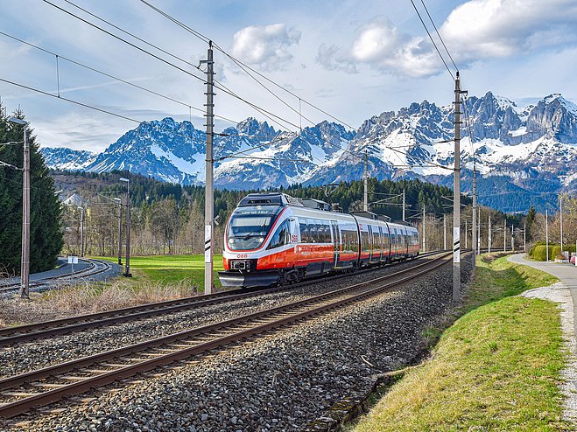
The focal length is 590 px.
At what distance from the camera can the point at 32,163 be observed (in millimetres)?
44823

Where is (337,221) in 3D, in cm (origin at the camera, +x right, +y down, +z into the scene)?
(260, 30, 3113)

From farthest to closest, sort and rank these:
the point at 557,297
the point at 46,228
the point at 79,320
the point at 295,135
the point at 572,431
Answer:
the point at 46,228
the point at 295,135
the point at 557,297
the point at 79,320
the point at 572,431

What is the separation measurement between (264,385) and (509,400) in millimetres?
3925

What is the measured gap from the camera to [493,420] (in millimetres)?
7771

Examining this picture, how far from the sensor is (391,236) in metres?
45.8

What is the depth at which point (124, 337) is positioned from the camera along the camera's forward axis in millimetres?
13183

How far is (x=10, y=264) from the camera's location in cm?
3988

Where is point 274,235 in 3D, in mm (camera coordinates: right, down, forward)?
(-546, 772, 22925)

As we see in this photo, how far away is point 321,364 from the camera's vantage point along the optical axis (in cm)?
1198

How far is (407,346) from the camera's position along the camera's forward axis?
50.4 feet

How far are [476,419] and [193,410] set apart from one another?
3.90 m

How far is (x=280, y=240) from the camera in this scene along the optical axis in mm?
23299

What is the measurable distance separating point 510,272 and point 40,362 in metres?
41.3

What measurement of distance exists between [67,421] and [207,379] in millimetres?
2584

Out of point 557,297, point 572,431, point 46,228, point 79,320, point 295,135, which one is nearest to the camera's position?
point 572,431

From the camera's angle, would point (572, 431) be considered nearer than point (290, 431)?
Yes

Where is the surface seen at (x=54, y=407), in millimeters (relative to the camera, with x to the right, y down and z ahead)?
(-3120, 2566, 7848)

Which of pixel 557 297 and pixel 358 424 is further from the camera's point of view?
pixel 557 297

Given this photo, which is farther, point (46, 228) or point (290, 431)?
point (46, 228)

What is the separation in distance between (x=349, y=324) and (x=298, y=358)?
13.3ft

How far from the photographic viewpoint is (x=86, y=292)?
21.0 m

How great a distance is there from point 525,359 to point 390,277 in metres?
19.9
